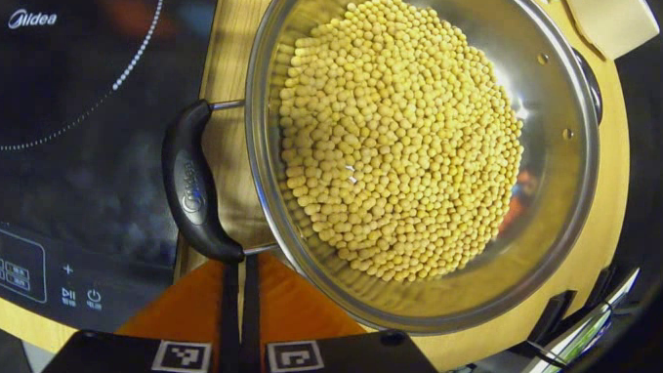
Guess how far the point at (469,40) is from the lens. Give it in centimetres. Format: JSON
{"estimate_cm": 21.9}
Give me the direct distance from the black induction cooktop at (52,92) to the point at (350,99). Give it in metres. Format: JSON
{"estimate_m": 0.184}
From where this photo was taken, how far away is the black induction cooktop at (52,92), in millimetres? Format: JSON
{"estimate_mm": 111}
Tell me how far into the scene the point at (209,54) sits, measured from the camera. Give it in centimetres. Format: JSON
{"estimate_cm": 14.2}
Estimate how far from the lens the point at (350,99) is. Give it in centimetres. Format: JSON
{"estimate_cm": 19.5}
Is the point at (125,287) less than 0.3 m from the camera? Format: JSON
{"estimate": true}
